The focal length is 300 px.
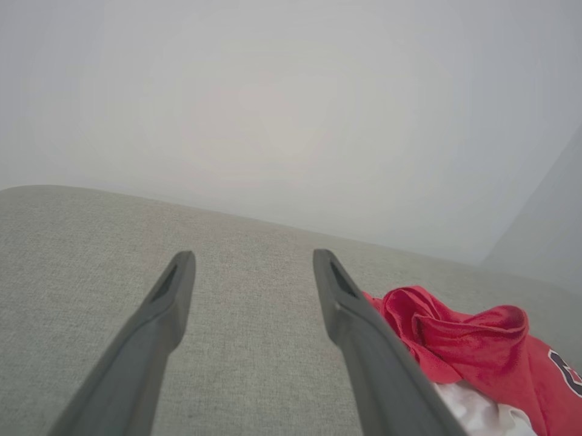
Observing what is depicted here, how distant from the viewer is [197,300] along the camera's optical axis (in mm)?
269

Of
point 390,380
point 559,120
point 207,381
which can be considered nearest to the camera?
point 390,380

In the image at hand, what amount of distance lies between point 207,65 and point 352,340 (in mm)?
534

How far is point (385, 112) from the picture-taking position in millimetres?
585

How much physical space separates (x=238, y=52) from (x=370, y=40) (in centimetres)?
22.3

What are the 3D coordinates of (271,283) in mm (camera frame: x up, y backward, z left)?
(-70, -318, 22)

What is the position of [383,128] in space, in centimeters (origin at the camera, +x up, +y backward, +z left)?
(17.5, -60.1, -17.8)

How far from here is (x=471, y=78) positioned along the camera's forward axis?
0.571 metres

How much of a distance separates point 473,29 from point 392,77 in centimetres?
14.5

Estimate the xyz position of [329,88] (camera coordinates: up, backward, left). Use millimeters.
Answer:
(236, -545, -68)

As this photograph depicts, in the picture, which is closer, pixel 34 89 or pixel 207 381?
pixel 207 381

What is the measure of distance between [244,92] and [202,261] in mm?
344

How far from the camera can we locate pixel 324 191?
650mm

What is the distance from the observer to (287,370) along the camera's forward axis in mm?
237

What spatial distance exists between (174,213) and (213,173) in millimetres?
212

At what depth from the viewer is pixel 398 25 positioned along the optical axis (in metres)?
0.497

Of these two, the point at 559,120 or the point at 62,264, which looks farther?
the point at 559,120

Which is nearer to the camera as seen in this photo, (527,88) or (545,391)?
(545,391)

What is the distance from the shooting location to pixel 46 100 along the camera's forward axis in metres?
0.475

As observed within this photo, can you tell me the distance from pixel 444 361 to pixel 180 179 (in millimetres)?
519

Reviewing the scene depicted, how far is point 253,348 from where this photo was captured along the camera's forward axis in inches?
9.63

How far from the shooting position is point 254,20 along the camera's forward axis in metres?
0.464

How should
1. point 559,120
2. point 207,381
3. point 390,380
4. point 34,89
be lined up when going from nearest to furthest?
point 390,380 < point 207,381 < point 34,89 < point 559,120
